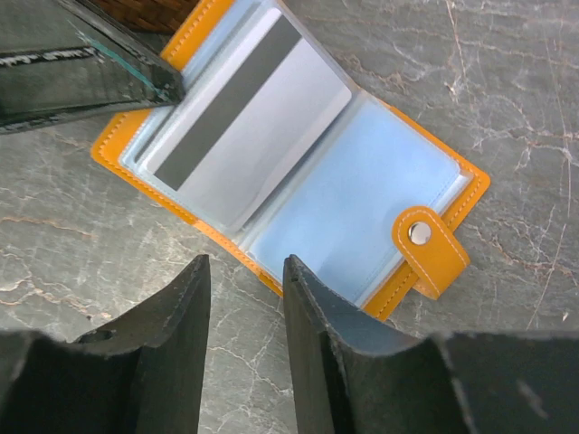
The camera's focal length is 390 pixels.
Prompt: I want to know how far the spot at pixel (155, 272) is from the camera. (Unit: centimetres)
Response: I'd say 19.8 cm.

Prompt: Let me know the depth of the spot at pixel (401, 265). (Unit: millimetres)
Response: Maybe 178 mm.

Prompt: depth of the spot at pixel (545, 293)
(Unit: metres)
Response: Estimated at 0.186 m.

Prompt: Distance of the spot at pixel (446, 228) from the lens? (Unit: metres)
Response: The camera is 0.166 m from the spot at pixel (446, 228).

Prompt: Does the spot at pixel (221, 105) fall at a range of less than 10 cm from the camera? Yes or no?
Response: No.

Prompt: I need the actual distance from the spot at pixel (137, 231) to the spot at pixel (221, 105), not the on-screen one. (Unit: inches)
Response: 3.4 in or so.

